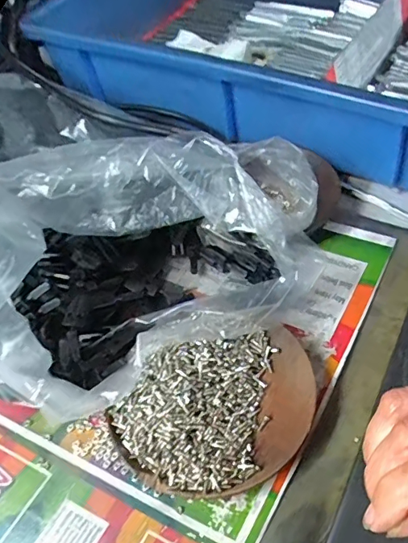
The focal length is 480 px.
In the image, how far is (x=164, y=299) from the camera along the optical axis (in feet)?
1.085

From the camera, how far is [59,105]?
0.374 meters

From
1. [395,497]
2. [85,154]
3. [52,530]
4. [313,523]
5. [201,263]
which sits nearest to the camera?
[395,497]

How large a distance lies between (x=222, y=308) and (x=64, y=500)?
14.1cm

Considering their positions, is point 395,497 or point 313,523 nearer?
point 395,497

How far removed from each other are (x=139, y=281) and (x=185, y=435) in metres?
0.126

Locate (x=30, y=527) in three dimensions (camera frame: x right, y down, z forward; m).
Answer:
(-0.091, 0.135, 0.248)

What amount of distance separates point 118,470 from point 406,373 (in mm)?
173

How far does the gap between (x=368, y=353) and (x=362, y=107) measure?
0.561 feet

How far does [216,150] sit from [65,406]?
18.4 centimetres

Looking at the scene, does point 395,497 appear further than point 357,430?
No

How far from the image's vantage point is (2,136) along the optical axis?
1.182 ft

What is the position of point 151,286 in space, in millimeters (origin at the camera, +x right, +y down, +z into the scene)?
(-36, 11, 336)

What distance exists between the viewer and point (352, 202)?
37.7 centimetres

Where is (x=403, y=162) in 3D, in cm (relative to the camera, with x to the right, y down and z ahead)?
(15.1, -8.2, 35.7)

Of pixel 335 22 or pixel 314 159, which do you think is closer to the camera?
pixel 314 159

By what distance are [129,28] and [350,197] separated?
0.430 metres

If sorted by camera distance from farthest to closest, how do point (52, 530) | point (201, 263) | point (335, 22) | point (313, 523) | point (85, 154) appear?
point (335, 22)
point (201, 263)
point (85, 154)
point (52, 530)
point (313, 523)

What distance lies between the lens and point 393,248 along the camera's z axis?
13.22 inches

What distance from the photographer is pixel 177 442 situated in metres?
0.242

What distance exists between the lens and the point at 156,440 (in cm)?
24.8

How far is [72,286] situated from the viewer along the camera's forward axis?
31.4 centimetres

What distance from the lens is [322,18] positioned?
1.907 feet
